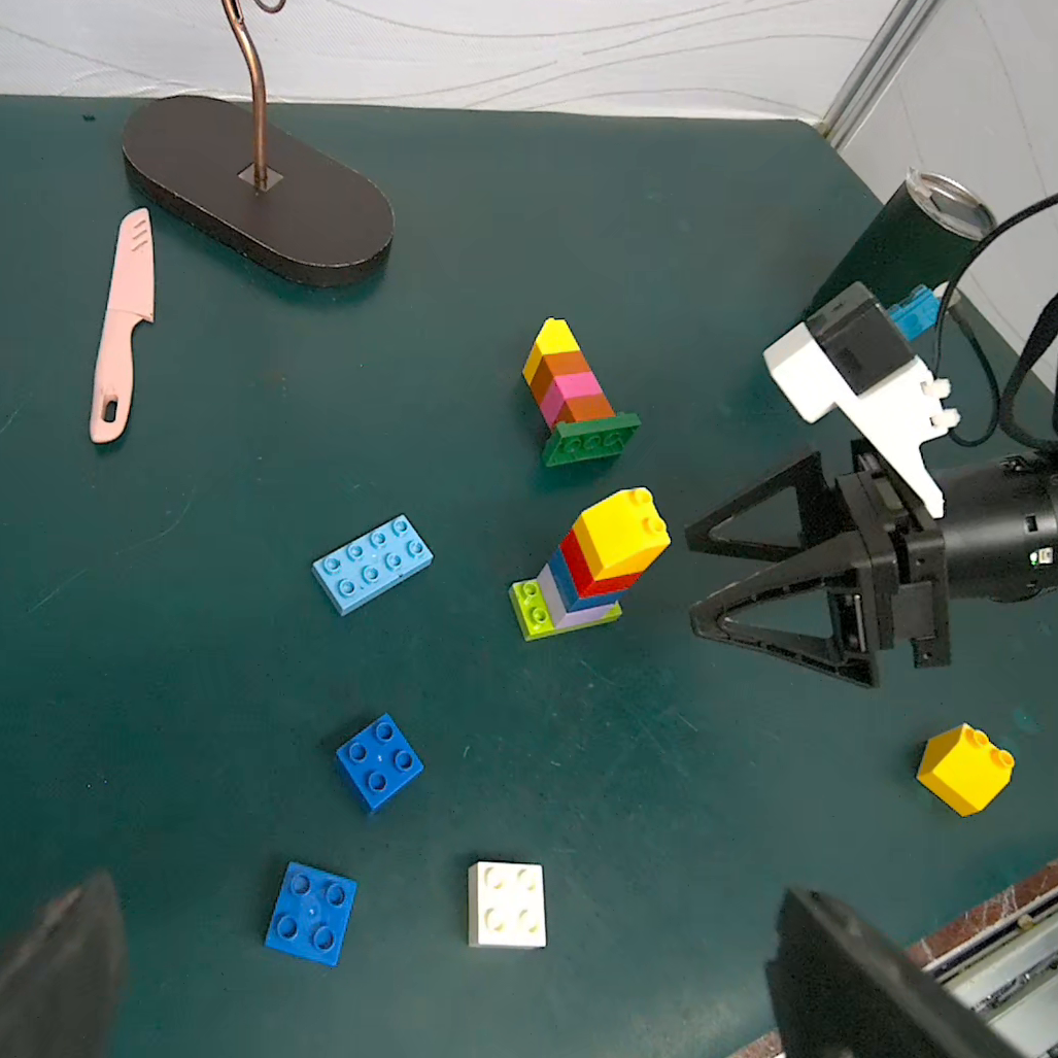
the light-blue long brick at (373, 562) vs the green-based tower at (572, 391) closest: light-blue long brick
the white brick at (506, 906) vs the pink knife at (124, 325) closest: white brick
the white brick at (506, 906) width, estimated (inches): 1.4
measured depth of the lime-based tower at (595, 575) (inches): 13.7
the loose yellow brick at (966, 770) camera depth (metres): 0.397
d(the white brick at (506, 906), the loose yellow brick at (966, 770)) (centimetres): 28.6
